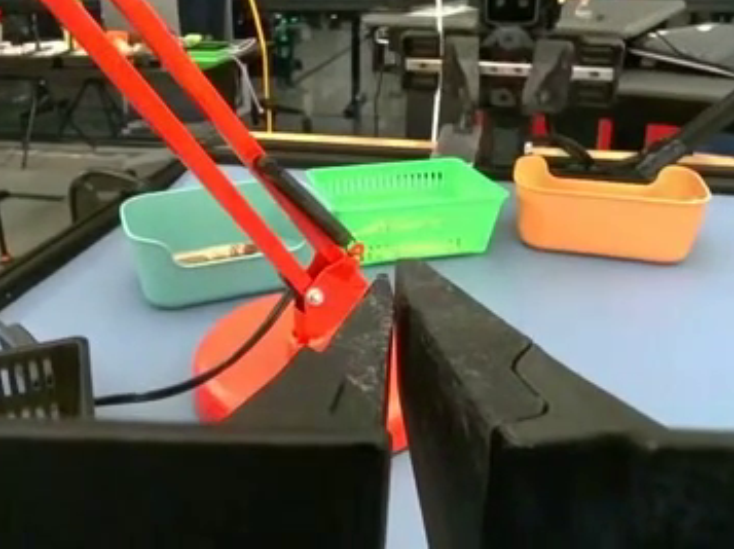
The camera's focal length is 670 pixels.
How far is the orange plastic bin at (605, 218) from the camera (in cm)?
50.7
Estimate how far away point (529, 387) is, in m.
0.066
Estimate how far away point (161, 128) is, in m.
0.286
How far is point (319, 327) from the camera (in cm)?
34.9
